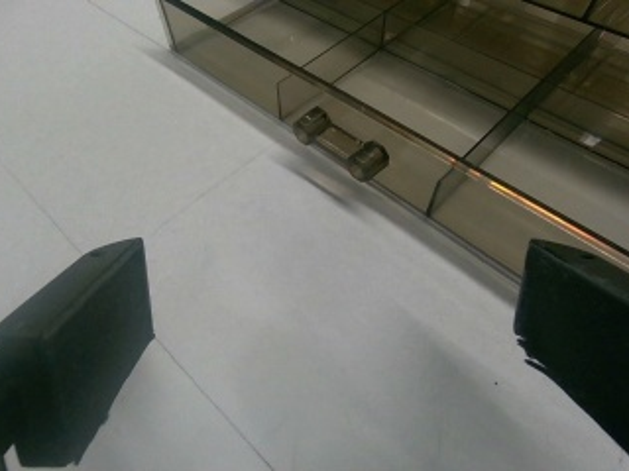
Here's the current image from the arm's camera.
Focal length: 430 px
Q: Measured from the camera, is the point at (441, 26) farther than the point at (403, 417)? Reply YES or NO.
A: YES.
Q: Find the depth of the point at (211, 420). Use metres.
A: The camera sees the point at (211, 420) at a depth of 0.114 metres.
Q: what's the real distance the point at (431, 399) to the point at (295, 432)
Use metres.
A: From the point at (431, 399) to the point at (295, 432) it is 0.038 metres.
Q: What's the depth to the point at (390, 379) in metres?
A: From where the picture was taken, the point at (390, 379) is about 0.120 metres away.
Q: Please tell me whether the point at (431, 399) or the point at (378, 195) is farther from the camera.
A: Out of the point at (431, 399) and the point at (378, 195), the one further from the camera is the point at (378, 195).
